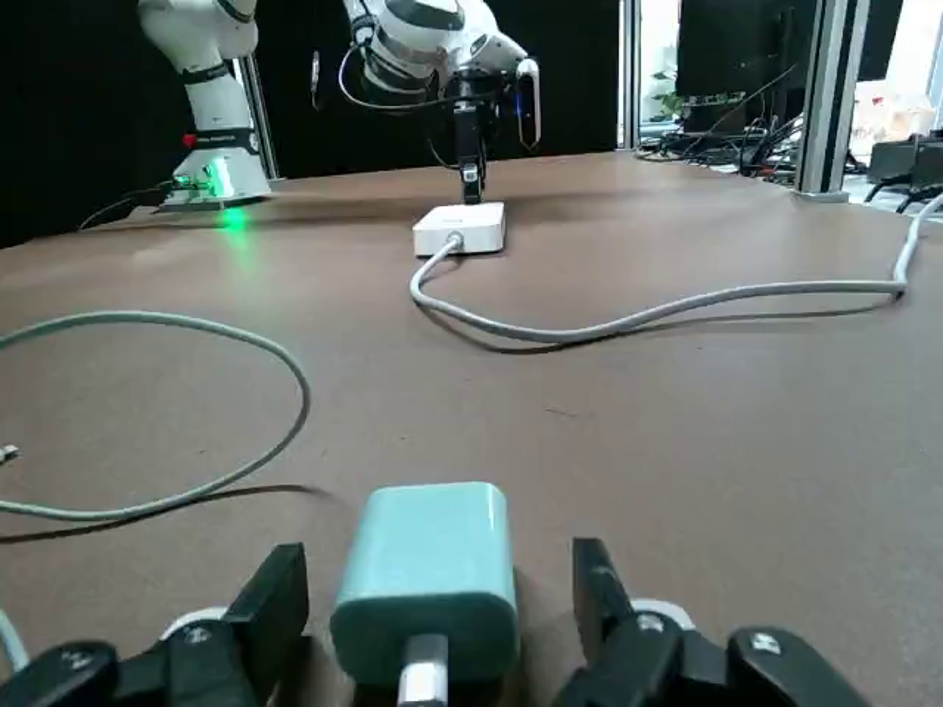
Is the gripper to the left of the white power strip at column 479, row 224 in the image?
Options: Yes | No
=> Yes
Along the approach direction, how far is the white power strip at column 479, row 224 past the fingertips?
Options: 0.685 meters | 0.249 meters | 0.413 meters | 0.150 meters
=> 0.413 meters
